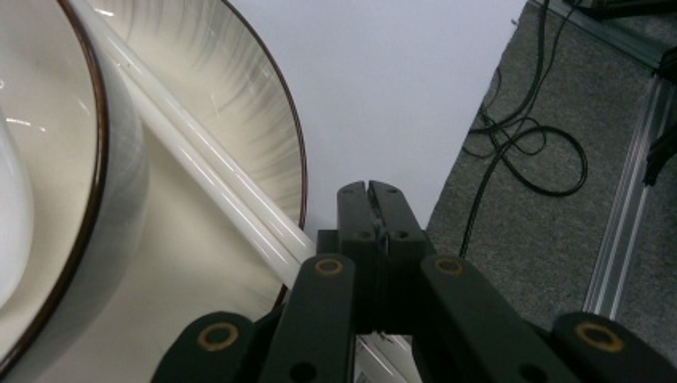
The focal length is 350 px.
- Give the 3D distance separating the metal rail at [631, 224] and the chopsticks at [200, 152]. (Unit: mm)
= 1184
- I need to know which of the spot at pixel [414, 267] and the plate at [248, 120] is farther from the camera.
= plate at [248, 120]
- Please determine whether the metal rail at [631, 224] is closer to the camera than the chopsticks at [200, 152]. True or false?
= false
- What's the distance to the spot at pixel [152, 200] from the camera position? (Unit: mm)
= 126
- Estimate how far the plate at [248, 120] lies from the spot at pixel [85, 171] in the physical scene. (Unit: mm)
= 55
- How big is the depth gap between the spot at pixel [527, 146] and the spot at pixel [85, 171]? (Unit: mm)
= 814
